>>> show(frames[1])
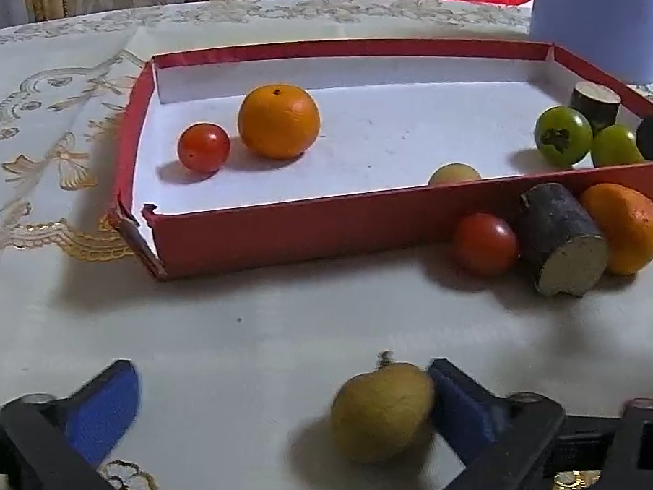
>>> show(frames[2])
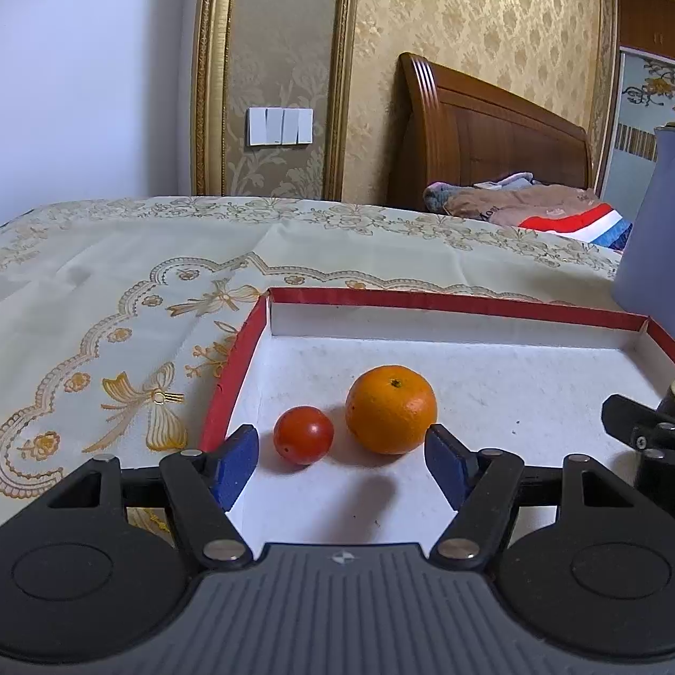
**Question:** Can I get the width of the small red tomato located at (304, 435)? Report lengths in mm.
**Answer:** 27mm

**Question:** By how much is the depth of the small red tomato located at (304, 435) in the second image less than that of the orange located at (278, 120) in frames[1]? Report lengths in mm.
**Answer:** 102mm

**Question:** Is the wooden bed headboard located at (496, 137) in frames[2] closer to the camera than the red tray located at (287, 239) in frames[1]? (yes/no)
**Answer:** no

